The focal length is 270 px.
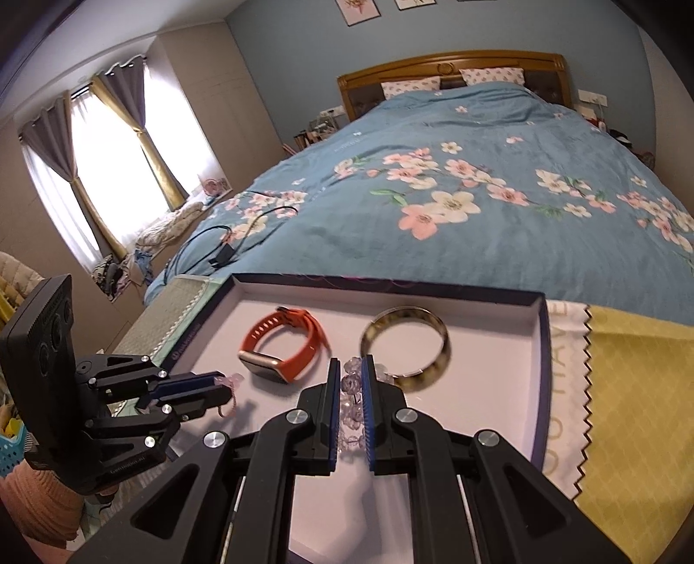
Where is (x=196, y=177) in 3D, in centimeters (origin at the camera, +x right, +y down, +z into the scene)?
(-153.3, -124.7, 217.0)

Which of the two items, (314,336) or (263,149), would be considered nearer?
(314,336)

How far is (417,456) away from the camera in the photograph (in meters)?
0.063

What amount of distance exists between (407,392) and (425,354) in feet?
0.099

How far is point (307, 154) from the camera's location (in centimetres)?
116.5

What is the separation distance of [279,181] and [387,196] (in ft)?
2.480

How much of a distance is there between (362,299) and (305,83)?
265.9 centimetres

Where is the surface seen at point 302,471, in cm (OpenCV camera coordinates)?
(-1.4, 5.1, 6.7)

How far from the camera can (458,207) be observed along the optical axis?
0.405 meters

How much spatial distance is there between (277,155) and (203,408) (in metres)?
2.967

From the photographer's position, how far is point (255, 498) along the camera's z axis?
4.6 centimetres

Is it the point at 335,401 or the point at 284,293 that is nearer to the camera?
the point at 335,401

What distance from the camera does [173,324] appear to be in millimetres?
322

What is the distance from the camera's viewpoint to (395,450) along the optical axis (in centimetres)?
7.0

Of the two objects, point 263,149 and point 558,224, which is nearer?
point 558,224

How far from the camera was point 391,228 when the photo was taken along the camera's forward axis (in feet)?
1.321

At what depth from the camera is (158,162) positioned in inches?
68.21

